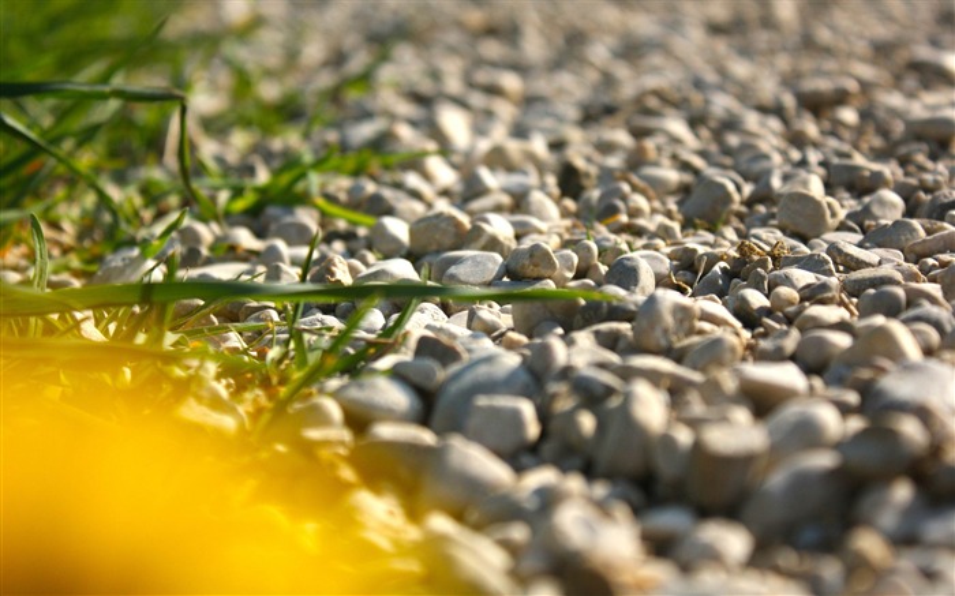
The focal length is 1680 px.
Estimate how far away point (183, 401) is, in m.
0.40
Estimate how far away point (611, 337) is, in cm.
42.3
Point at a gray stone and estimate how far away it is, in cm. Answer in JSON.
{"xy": [798, 495], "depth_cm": 34.7}
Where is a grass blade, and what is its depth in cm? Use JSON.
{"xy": [38, 255], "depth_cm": 43.4}
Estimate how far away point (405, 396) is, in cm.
39.7
